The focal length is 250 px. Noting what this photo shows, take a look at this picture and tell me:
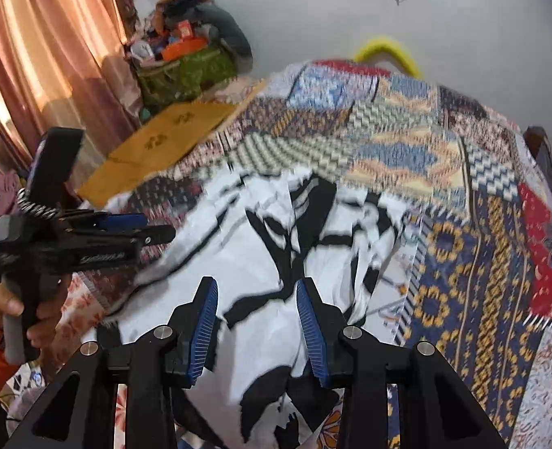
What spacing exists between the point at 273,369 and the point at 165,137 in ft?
2.436

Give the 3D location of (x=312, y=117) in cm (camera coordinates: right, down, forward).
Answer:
(8.7, -24.7, 54.2)

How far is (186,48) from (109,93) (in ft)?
1.985

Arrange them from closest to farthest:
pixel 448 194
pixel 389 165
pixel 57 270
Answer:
pixel 57 270 → pixel 448 194 → pixel 389 165

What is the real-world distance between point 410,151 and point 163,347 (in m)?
0.415

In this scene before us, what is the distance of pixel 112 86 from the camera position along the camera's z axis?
49.81 inches

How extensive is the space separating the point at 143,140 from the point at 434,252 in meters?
0.813

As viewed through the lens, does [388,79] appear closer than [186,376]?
No

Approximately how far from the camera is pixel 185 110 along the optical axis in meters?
0.796

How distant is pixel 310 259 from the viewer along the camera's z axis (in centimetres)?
18.4

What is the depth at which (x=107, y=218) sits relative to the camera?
22.1 cm

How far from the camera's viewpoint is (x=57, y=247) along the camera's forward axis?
0.116 meters

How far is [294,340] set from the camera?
12.8 cm

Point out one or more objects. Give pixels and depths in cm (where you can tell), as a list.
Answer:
- bedspread (485, 240)
- orange-brown board (165, 136): 68.0 cm

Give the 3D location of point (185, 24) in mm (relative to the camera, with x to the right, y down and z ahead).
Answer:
(-508, -1198, 1068)

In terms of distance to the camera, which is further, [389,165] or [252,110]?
[252,110]

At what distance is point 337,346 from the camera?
7.5 centimetres

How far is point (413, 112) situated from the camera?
477 mm
